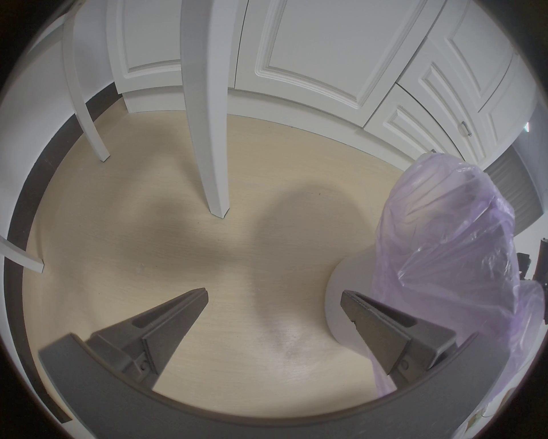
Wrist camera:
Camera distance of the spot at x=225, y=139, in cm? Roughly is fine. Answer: about 13 cm
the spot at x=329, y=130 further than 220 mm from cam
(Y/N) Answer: Y
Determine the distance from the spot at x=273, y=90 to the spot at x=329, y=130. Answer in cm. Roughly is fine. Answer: about 22 cm
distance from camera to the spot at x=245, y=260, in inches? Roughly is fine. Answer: about 9 in
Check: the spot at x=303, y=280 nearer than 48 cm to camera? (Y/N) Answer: Y
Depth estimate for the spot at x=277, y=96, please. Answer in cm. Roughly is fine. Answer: about 33 cm
